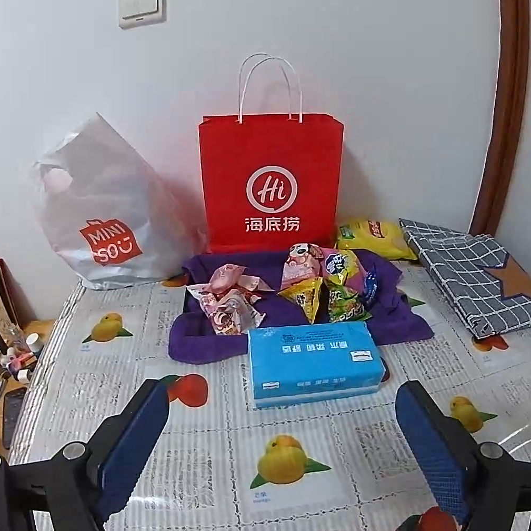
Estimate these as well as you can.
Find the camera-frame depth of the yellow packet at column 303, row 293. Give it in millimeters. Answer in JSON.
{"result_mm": 479}
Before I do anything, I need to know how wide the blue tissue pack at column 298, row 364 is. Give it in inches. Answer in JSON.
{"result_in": 3.7}
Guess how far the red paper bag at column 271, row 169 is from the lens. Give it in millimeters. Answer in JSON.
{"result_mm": 495}
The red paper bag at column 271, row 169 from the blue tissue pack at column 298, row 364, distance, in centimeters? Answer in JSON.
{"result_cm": 31.4}
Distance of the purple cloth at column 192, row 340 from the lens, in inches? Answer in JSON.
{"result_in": 16.3}
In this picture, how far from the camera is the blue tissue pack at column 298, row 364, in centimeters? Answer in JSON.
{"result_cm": 35.9}
